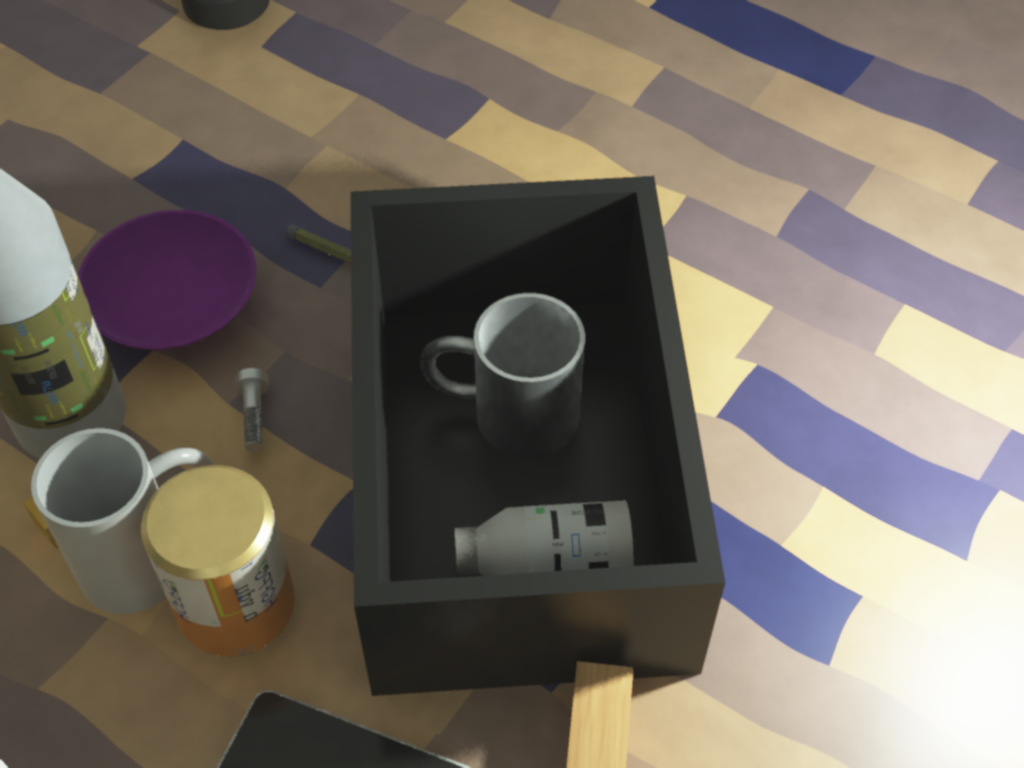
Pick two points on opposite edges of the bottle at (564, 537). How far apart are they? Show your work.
Real size ≈ 10.6 cm
Opposite edges: (456, 544), (631, 533)
Apparent size = √((631 - 456)² + (544 - 533)²) = 175 px
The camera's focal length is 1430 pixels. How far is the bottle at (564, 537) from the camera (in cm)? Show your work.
Depth = focal length × real size / apparent size = 1430 × 10.6 / 175 = 86.6 cm
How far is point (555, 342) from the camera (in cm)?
95.4
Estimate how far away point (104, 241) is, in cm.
103.1
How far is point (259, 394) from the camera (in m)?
0.973
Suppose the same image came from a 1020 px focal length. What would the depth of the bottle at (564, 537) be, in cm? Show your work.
Depth = focal length × real size / apparent size = 1020 × 10.6 / 175 = 61.8 cm
